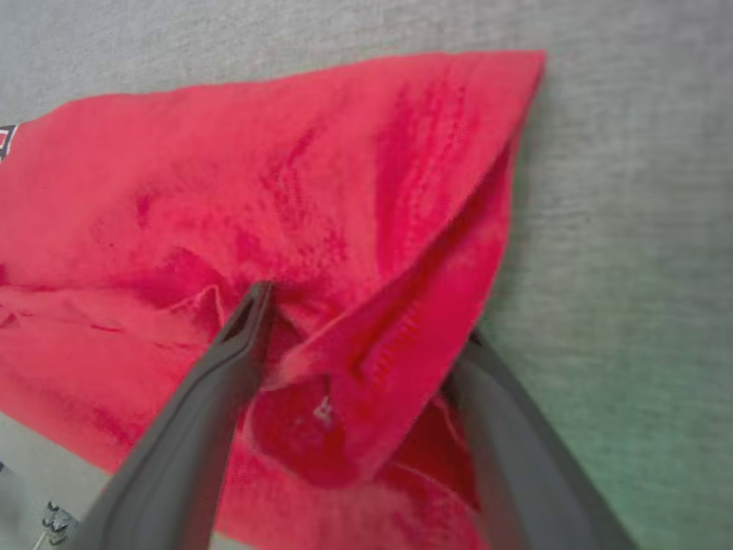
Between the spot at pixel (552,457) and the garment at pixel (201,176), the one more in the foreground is the spot at pixel (552,457).
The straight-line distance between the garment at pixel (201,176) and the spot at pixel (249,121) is 25 millimeters.
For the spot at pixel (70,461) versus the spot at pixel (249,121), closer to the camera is the spot at pixel (249,121).
